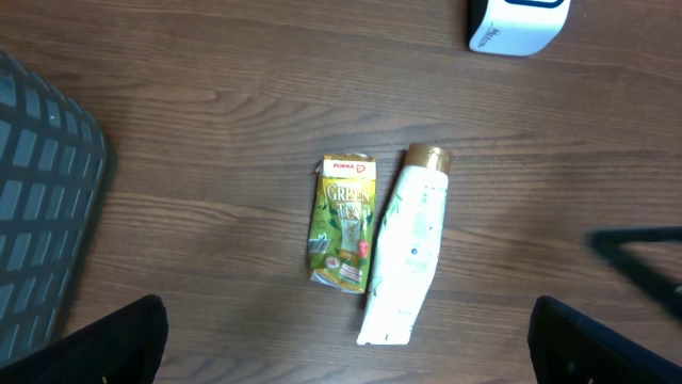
**How far must you still advance to be level with the packet at [342, 223] in inches? Leave out the unit.**
8.7

**If I wanted my jaws lined up with the white squeeze tube at [410, 233], how far would I slide sideways in inches? Leave out the unit. Use signs: + is right.**
+2.7

**how far do the fingers have to go forward to get to the white squeeze tube at [410, 233]
Use inches. Leave out the unit.**
8.9

**Would the tool's pointing direction hit within 2 inches of the packet at [342, 223]? Write 1 for yes and 0 for no.**
0

